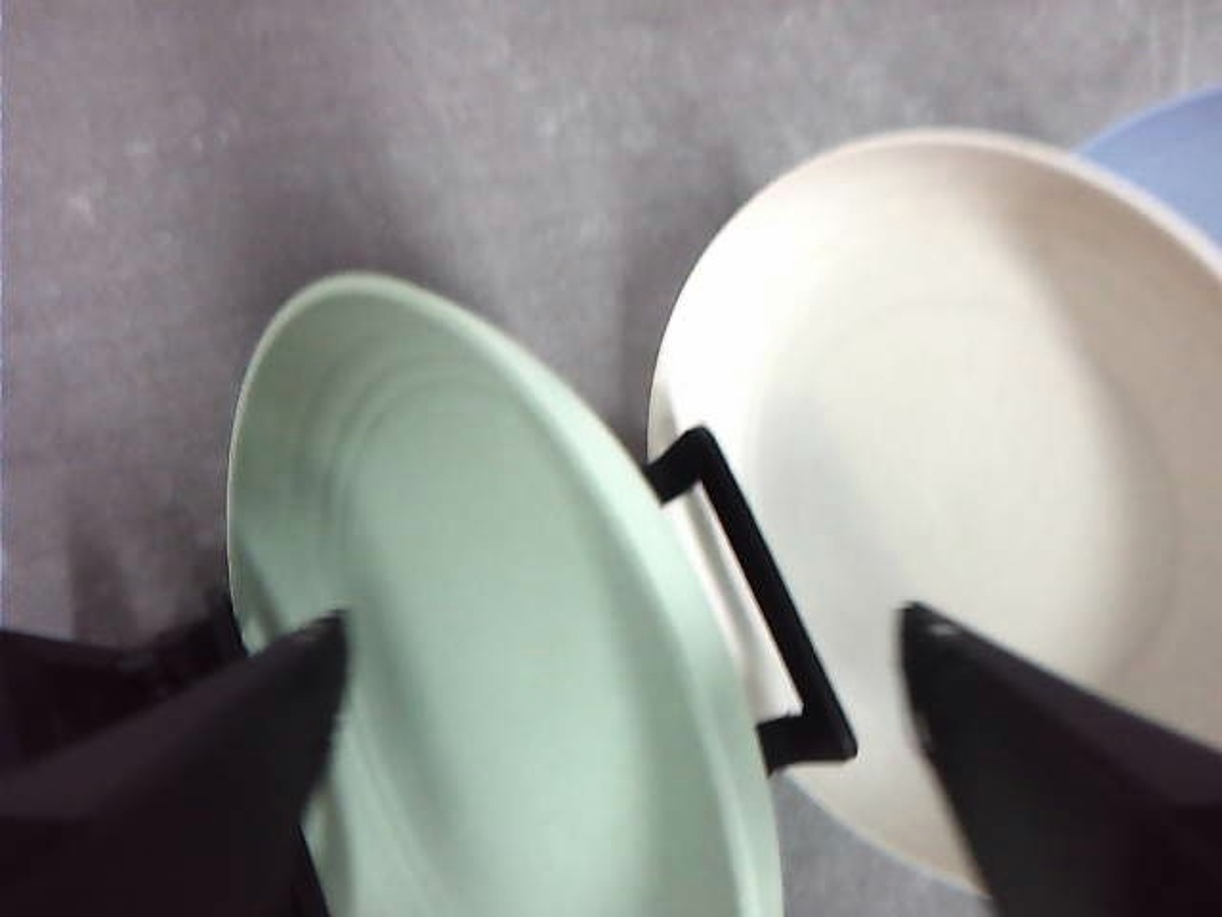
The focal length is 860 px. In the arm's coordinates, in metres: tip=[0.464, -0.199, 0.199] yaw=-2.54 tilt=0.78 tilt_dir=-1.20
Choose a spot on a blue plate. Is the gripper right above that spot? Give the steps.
Blue plate: pixel (1169, 148)
Where the gripper would land: (571, 684)
Error right in the picture ~ 0.208 m
Error up in the picture ~ 0.190 m
Picture right, in the arm's axes = (cos(yaw), sin(yaw)) = (cos(-2.54), sin(-2.54)) = (-0.824, -0.566)
Picture up, in the arm's axes = (-sin(yaw), cos(yaw)) = (0.566, -0.824)
Move = error right * picture right + error up * picture up = 0.208 * (-0.824, -0.566) + 0.190 * (0.566, -0.824) = (-0.064, -0.274) m
Goal = tip + move = (0.464, -0.199) + (-0.064, -0.274) = (0.400, -0.473) m
Length of the move = sqrt((-0.064)**2 + (-0.274)**2) = 0.281 m
Lined up (within 0.02 m)? 0.281 >= 0.02, so no
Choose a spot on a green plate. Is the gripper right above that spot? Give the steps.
Green plate: pixel (548, 753)
Where the gripper would land: (571, 684)
Error right in the picture ~ -0.002 m
Error up in the picture ~ -0.011 m
Picture right, in the arm's axes = (cos(yaw), sin(yaw)) = (cos(-2.54), sin(-2.54)) = (-0.824, -0.566)
Picture up, in the arm's axes = (-sin(yaw), cos(yaw)) = (0.566, -0.824)
Move = error right * picture right + error up * picture up = -0.002 * (-0.824, -0.566) + (-0.011) * (0.566, -0.824) = (-0.005, 0.010) m
Goal = tip + move = (0.464, -0.199) + (-0.005, 0.010) = (0.459, -0.189) m
Length of the move = sqrt((-0.005)**2 + 0.010**2) = 0.011 m
Lined up (within 0.02 m)? 0.011 < 0.02, so yes
